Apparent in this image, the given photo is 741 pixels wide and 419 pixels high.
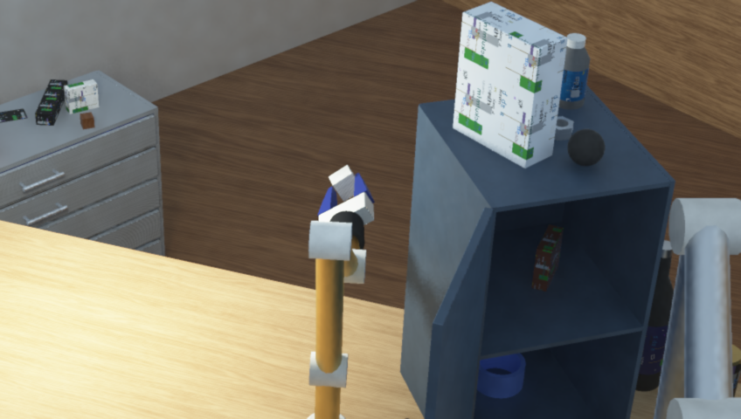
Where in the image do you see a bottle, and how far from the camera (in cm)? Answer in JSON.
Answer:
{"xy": [574, 73], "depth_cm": 224.9}

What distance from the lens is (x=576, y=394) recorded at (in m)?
2.543

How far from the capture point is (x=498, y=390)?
8.256ft

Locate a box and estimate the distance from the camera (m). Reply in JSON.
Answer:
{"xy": [509, 83], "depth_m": 2.086}

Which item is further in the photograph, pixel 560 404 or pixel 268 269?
pixel 268 269

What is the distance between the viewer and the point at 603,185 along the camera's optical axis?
209.6cm

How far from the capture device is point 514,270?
238.2 cm

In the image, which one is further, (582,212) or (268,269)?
(268,269)

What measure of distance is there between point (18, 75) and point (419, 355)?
2424mm

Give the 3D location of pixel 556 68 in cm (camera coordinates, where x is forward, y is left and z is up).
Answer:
(206.5, -27.3, 20.8)

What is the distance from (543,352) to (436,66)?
2.694 m

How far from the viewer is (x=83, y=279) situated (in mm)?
2783

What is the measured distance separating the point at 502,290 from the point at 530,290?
47 millimetres

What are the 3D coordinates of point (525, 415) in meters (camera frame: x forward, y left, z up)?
(2.492, -0.275, -0.365)

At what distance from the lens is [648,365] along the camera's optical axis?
2537 millimetres

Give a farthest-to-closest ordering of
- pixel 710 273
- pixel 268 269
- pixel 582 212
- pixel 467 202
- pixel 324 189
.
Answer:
pixel 324 189, pixel 268 269, pixel 582 212, pixel 467 202, pixel 710 273

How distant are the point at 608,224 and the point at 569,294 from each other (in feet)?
0.438

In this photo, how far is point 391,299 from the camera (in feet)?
13.148

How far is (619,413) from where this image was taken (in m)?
2.393
